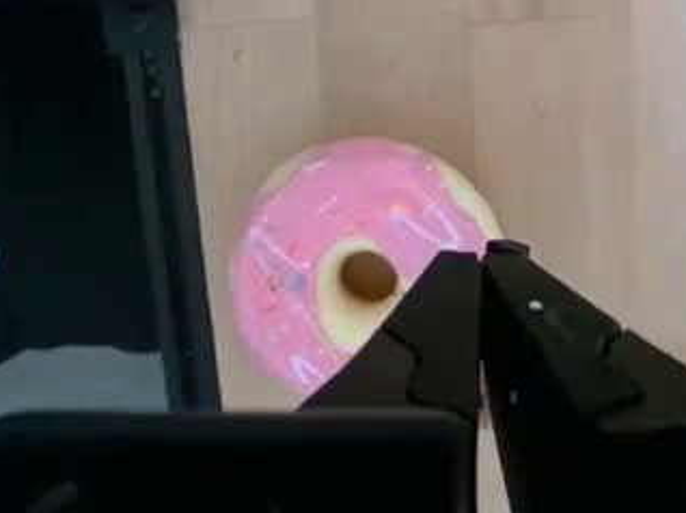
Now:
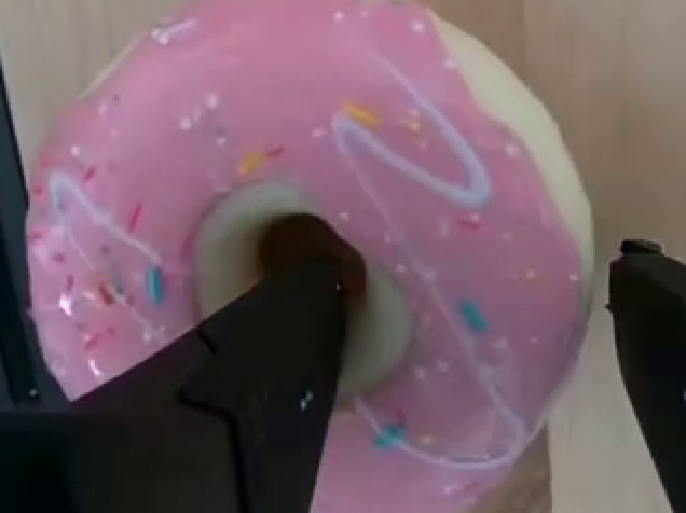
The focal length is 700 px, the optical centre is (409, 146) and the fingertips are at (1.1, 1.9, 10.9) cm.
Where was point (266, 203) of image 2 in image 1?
[354, 245]
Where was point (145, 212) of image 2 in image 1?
[297, 248]
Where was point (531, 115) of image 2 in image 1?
[480, 207]
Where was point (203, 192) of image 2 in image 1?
[326, 240]
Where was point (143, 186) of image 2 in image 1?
[297, 236]
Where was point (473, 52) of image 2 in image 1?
[453, 178]
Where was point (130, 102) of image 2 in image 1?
[293, 197]
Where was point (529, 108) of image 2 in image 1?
[476, 204]
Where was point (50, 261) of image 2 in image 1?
[247, 272]
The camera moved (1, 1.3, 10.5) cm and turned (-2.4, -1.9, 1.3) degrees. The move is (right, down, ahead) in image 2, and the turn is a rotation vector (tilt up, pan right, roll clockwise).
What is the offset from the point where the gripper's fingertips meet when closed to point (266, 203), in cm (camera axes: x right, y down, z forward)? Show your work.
Match in image 1: (354, 245)
Lens distortion: small
Corrected for the turn = (354, 245) rotated by (2.4, 1.9, -1.3) degrees = (379, 216)
Shift in x = 379 - 266 = 113 px
Pixels from centre = 379 - 409 = -30 px
Depth = (focal length * move right - pixels from centre * move ahead) / shift = (700 * 1 - (-30) * 10.5) / 113 = (700 - (-315)) / 113 = 1015 / 113 = 9.0 cm
Right of the camera = (x - centre x) * depth / focal length = (266 - 409) * 9.0 / 700 = -1.8 cm
Down from the camera = (y - centre y) * depth / focal length = (203 - 146) * 9.0 / 700 = 0.7 cm
Offset = (right, down, depth) - fingertips = (-1.8, 0.7, 9.0) - (1.1, 1.9, 10.9) = (-2.9, -1.2, -1.9) cm
Would closing now pinch that exact spot? maybe
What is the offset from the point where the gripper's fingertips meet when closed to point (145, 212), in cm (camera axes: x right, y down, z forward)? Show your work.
Match in image 1: (297, 248)
Lens distortion: small
Corrected for the turn = (297, 248) rotated by (2.4, 1.9, -1.3) degrees = (323, 220)
Shift in x = 323 - 145 = 178 px
Pixels from centre = 323 - 409 = -86 px
Depth = (focal length * move right - pixels from centre * move ahead) / shift = (700 * 1 - (-86) * 10.5) / 178 = (700 - (-903)) / 178 = 1603 / 178 = 9.0 cm
Right of the camera = (x - centre x) * depth / focal length = (145 - 409) * 9.0 / 700 = -3.4 cm
Down from the camera = (y - centre y) * depth / focal length = (212 - 146) * 9.0 / 700 = 0.8 cm
Offset = (right, down, depth) - fingertips = (-3.4, 0.8, 9.0) - (1.1, 1.9, 10.9) = (-4.5, -1.1, -1.9) cm
Would closing now pinch that exact spot? maybe
